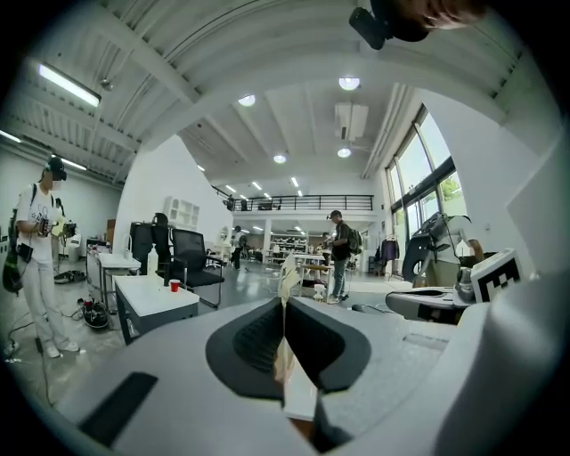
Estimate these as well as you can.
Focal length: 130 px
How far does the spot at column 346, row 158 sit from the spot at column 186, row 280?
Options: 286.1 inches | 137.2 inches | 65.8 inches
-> 286.1 inches
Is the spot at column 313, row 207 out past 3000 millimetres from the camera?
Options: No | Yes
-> Yes
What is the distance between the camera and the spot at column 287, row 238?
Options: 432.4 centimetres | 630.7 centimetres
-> 630.7 centimetres
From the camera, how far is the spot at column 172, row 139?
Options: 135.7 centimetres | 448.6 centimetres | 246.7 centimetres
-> 246.7 centimetres
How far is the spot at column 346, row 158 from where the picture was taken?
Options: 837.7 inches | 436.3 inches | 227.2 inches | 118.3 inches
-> 227.2 inches
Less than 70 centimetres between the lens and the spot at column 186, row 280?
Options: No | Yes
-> No
